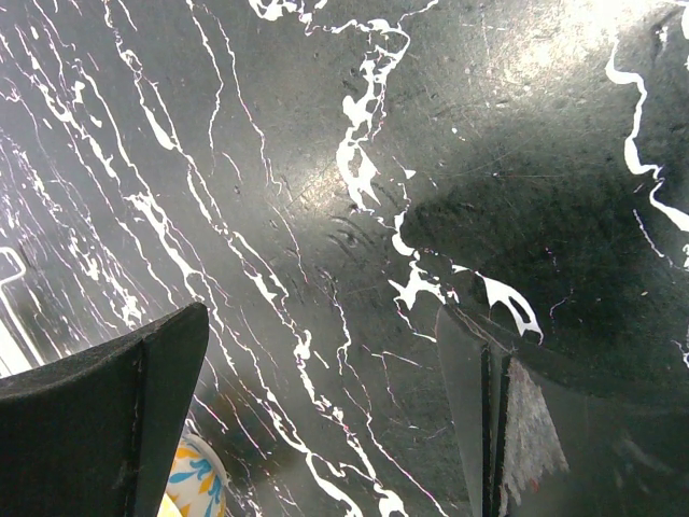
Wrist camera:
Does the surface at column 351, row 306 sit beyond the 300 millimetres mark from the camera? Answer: No
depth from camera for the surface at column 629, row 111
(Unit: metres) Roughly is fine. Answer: Approx. 0.11 metres
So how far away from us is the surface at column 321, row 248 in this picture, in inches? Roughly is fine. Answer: Approx. 7 inches
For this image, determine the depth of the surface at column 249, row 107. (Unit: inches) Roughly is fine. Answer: Approx. 7 inches
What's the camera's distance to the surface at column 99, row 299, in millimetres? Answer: Approx. 362 millimetres
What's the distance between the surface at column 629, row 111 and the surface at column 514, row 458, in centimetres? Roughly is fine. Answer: Approx. 9 centimetres
